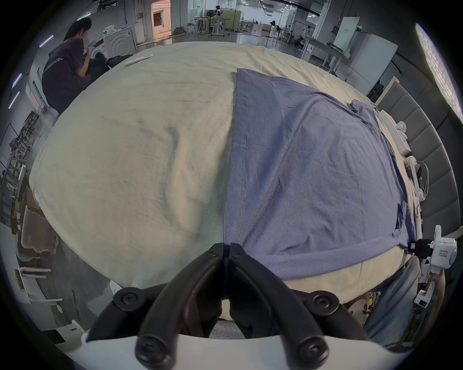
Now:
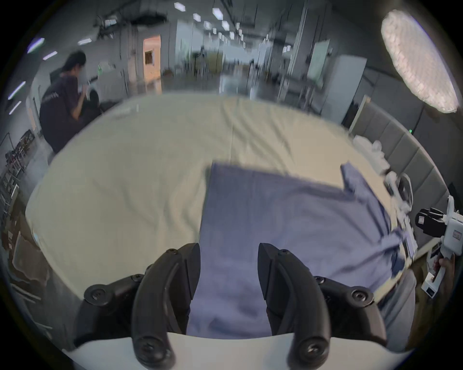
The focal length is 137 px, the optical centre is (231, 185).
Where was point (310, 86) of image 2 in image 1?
[336, 55]
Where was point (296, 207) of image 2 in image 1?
[333, 151]
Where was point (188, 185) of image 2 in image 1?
[216, 110]
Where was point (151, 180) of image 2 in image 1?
[171, 106]
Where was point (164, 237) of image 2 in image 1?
[186, 161]
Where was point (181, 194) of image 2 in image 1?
[208, 117]
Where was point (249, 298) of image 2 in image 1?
[290, 244]
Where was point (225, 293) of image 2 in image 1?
[263, 235]
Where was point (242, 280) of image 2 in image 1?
[283, 220]
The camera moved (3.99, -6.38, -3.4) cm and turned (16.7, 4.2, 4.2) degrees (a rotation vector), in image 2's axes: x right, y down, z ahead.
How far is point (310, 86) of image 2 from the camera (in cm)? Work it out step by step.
In image 1: (336, 55)
Lens distortion: too large to triangulate
Depth ≈ 230.5 cm
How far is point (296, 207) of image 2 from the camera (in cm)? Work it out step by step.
In image 1: (333, 151)
Lens distortion: too large to triangulate
Depth ≈ 28.1 cm
